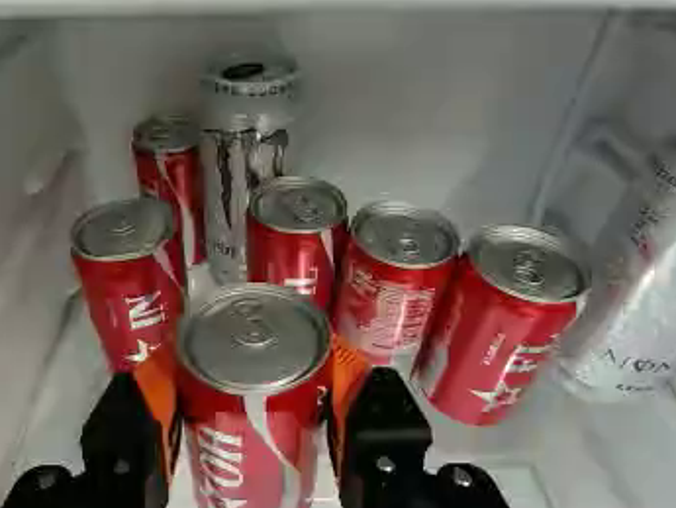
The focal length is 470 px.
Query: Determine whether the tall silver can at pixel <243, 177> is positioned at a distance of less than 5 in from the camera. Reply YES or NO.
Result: NO
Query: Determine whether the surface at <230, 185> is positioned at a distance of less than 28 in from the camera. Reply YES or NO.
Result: YES
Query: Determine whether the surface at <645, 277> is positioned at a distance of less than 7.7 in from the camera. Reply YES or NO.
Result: NO
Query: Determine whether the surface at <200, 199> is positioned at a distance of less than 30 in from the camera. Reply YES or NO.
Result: YES
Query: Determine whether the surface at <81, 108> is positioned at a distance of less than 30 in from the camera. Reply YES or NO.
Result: YES
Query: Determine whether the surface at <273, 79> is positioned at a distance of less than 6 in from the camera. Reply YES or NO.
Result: NO
